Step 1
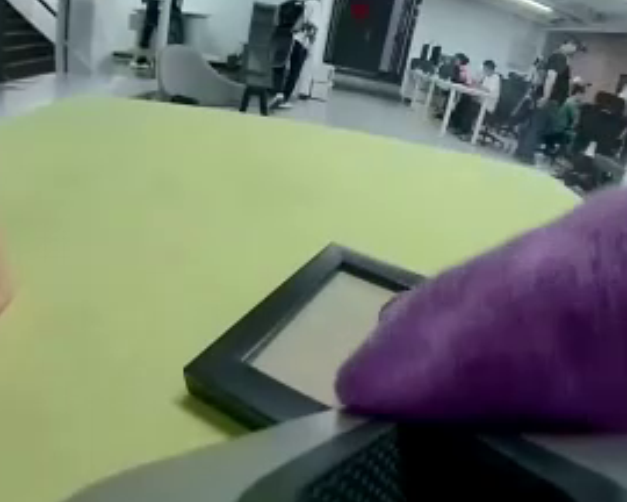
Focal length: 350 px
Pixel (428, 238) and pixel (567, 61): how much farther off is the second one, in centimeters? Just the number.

300.6

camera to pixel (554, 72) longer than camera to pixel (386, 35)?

No

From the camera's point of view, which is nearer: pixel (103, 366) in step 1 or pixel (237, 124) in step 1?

pixel (103, 366) in step 1

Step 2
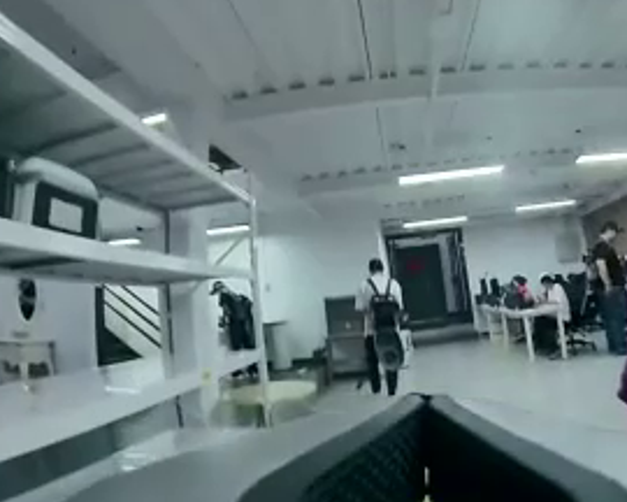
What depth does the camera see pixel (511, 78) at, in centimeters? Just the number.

228.4

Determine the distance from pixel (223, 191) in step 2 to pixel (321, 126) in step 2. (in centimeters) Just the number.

180.0

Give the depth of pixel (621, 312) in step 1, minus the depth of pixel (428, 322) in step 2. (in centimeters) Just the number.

-571.4

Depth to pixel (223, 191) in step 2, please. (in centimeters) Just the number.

187.3

